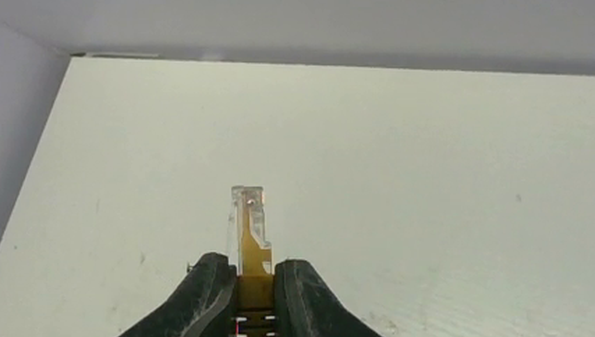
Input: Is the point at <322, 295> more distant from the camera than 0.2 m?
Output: No
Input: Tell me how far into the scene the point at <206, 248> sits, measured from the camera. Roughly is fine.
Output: Around 0.57 m
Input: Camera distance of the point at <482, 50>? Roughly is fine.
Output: Around 0.45 m
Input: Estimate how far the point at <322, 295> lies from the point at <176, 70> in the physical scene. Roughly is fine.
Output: Around 0.62 m
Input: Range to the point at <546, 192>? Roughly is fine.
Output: Around 0.41 m
